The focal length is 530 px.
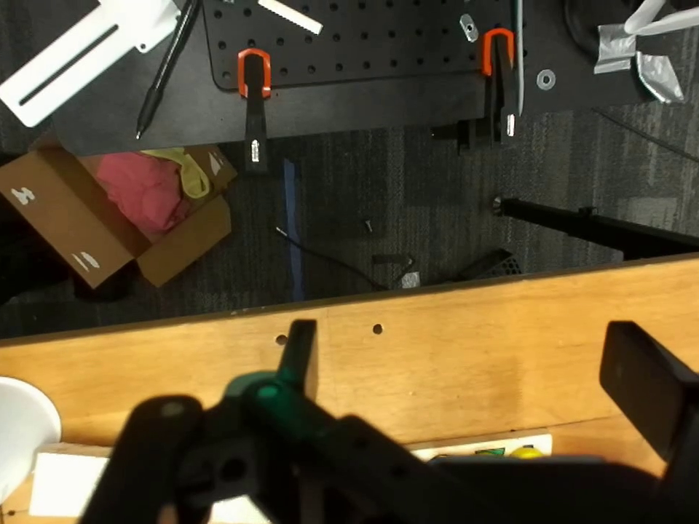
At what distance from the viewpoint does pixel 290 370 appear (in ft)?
0.416

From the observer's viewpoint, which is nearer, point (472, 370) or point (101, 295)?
point (472, 370)

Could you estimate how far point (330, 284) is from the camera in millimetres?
1450

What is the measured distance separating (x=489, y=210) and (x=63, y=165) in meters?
1.039

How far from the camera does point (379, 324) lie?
0.458 meters

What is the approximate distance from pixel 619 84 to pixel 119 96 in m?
0.488

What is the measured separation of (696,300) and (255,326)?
0.396m

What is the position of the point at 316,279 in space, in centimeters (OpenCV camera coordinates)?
(-8.9, 4.8, 144.2)

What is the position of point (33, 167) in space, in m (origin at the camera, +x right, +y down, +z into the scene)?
(-0.644, -0.193, 1.106)

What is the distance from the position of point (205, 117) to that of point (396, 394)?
1.007 feet

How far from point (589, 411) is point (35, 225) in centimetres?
110.1

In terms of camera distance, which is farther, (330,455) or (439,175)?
(439,175)

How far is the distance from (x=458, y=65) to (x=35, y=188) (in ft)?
3.155

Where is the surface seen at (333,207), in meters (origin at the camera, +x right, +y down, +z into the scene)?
(-0.041, -0.144, 1.404)

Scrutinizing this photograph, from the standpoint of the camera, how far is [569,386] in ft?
1.601

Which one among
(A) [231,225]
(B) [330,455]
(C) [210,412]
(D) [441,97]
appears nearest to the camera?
(B) [330,455]

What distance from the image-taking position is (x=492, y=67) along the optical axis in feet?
1.659

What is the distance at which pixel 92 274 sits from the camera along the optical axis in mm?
1136

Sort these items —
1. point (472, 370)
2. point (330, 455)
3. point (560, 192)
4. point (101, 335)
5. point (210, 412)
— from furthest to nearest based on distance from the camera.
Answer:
point (560, 192)
point (472, 370)
point (101, 335)
point (210, 412)
point (330, 455)

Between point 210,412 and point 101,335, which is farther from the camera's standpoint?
point 101,335

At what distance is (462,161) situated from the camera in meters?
1.416

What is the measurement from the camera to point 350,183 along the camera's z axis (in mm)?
1396

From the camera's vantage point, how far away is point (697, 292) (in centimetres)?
47.8
